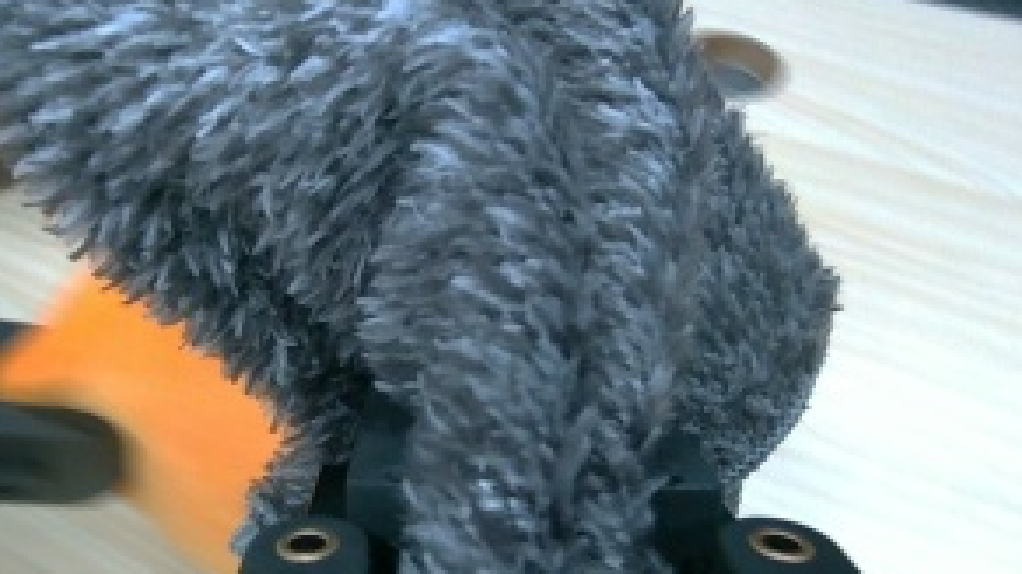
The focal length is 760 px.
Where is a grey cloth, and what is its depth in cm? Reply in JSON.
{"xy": [467, 306], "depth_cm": 7.6}
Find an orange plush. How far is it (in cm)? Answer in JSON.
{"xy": [141, 418], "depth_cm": 15.0}
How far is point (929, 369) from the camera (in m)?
0.249
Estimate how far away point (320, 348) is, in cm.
9.2
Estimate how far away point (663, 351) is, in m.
0.081
